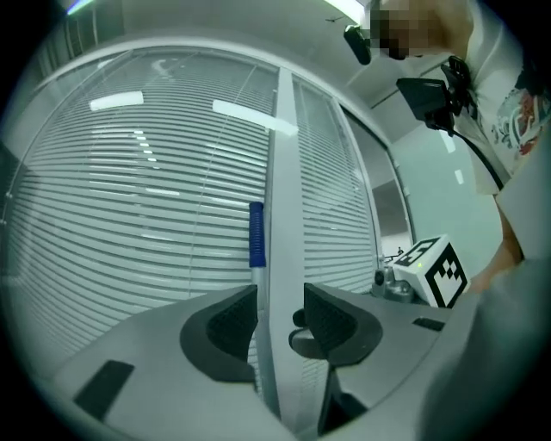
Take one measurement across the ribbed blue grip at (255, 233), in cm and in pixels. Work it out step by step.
True span ≈ 12.7 cm
Edge pixels: (255, 202), (257, 266)
Span in the image = √((257 - 255)² + (266 - 202)²) = 64 px
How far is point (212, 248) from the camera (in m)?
0.252
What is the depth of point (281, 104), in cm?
47.0
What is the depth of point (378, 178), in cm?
138.2
